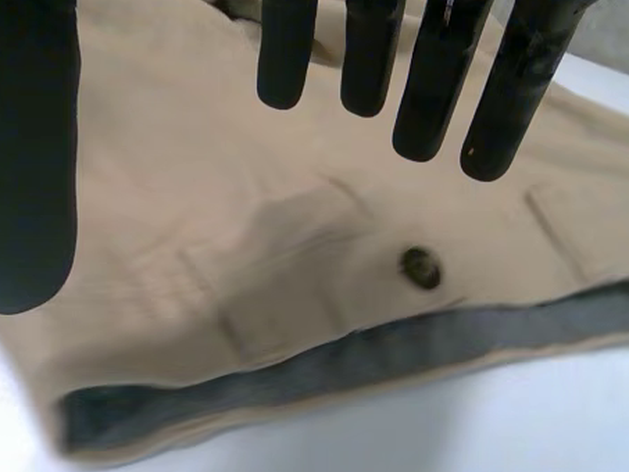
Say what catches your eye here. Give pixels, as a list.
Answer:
- dark button [420,267]

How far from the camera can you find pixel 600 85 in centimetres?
61.5

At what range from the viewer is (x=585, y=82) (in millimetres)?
614

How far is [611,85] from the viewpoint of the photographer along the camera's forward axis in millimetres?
620

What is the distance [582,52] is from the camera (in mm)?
674
